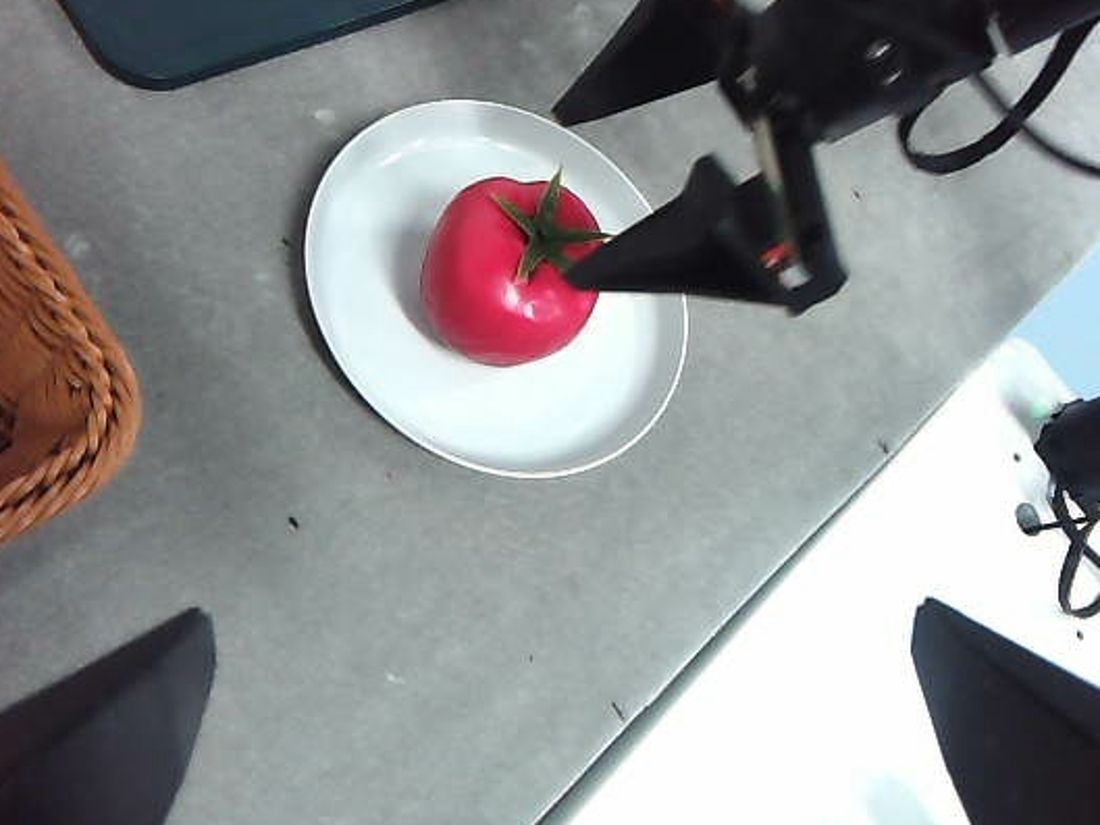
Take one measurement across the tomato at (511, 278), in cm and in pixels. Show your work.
Actual size ≈ 7.7 cm
Edges: (511, 179), (511, 364)
Size in pixels = 364 - 179 = 185 px
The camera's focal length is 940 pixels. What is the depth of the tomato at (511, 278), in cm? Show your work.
Depth = focal length * actual size / size in pixels = 940 * 7.7 / 185 = 39.1 cm
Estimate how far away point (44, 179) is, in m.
0.38
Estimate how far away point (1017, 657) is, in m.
0.10
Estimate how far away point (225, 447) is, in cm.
37.4
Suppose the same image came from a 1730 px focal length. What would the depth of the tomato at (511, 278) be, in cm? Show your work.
Depth = focal length * actual size / size in pixels = 1730 * 7.7 / 185 = 72.0 cm
